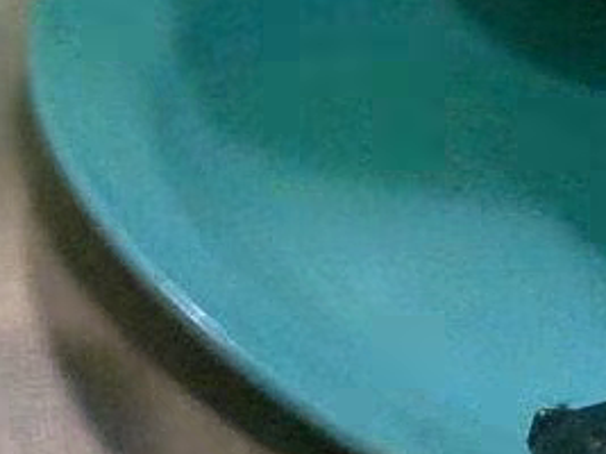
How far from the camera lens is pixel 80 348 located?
0.160 metres

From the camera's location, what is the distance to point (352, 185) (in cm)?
20.9

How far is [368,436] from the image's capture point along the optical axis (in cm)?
12.5

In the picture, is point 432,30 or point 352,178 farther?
point 432,30

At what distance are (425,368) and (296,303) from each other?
0.027 meters

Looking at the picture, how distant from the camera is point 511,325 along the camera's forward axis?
0.189 metres

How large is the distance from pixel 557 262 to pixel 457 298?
0.096ft

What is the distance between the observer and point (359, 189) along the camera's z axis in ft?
0.685

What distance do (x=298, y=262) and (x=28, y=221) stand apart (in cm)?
5.5

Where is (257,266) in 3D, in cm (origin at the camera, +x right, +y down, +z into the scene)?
(-0.9, 0.8, 18.2)

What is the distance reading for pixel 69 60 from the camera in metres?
0.180

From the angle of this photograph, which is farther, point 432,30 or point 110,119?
point 432,30

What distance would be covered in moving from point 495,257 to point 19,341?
0.102 m

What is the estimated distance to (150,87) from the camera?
0.201 meters

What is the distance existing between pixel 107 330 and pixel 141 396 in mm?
16

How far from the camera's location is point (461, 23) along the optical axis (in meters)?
0.262

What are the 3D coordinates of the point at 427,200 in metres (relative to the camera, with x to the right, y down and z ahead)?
(0.027, -0.005, 0.212)

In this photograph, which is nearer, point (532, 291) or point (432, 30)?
point (532, 291)

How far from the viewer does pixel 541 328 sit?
0.627 ft

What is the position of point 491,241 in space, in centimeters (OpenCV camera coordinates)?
(4.0, 0.4, 20.7)

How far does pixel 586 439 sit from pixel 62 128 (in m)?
0.102
